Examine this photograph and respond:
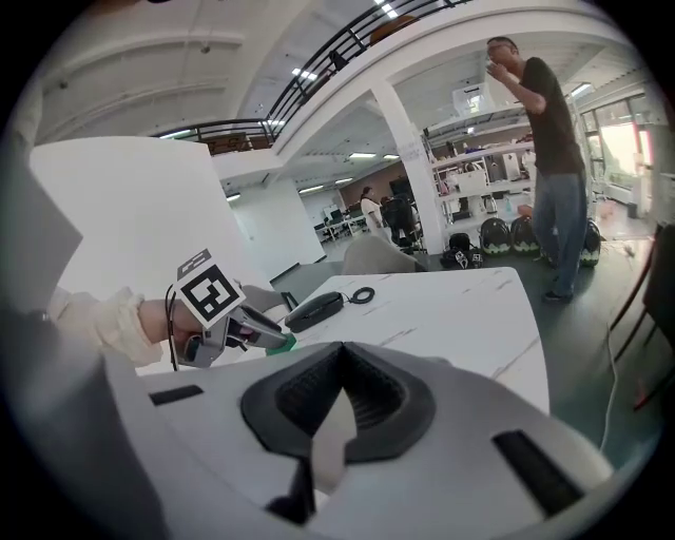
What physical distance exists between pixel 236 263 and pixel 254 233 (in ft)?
10.20

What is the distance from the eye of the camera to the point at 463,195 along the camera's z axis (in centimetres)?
149.8

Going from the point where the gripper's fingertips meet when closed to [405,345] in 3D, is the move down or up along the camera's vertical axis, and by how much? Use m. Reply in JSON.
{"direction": "down", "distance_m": 0.107}

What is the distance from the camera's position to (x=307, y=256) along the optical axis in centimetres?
482.9

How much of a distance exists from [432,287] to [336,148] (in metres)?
4.50

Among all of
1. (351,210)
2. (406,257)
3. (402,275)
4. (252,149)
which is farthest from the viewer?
(351,210)

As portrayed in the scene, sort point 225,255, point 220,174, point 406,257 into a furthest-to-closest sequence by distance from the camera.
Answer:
point 220,174 → point 225,255 → point 406,257

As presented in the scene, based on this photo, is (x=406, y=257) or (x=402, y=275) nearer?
(x=402, y=275)

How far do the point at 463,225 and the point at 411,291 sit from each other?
78.55 inches

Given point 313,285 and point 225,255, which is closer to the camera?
point 225,255

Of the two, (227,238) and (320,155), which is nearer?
(227,238)

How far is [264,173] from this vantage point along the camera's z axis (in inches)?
114.72

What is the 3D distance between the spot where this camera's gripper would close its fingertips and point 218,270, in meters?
0.16

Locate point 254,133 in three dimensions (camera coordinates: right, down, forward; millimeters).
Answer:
(-1942, -2970, 2647)

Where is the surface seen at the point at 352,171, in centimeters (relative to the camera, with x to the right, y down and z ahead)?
(37.8, -337.1, 511.1)

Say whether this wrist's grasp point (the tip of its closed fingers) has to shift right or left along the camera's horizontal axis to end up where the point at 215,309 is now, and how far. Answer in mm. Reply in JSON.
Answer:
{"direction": "left", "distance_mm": 146}

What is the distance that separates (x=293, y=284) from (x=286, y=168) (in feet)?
8.73

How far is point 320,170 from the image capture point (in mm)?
4551

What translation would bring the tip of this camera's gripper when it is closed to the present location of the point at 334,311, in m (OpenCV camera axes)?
(-0.015, 0.085, 0.370)

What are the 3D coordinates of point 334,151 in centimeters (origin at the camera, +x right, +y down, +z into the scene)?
(-19.6, -313.9, 376.1)

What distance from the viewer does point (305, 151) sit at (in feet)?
8.85

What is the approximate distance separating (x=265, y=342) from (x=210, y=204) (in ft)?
4.38

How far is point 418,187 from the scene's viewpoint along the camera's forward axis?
172.4 centimetres

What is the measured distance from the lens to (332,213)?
5.28 meters

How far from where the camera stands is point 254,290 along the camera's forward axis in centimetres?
118.4

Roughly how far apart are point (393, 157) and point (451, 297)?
5893 mm

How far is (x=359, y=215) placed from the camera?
5257 mm
